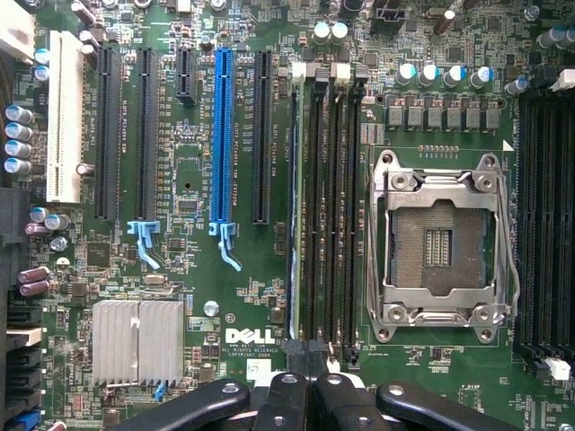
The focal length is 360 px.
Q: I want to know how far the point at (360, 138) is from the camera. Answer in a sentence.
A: Measured from the camera, the point at (360, 138) is 19.2cm away.
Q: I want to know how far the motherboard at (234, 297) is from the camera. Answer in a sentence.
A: Measured from the camera, the motherboard at (234, 297) is 19.2cm away.
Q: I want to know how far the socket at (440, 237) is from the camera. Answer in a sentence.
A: Measured from the camera, the socket at (440, 237) is 19.1cm away.
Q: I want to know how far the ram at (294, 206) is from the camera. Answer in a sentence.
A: Measured from the camera, the ram at (294, 206) is 18.6cm away.
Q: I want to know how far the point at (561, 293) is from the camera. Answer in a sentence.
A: Measured from the camera, the point at (561, 293) is 19.0cm away.
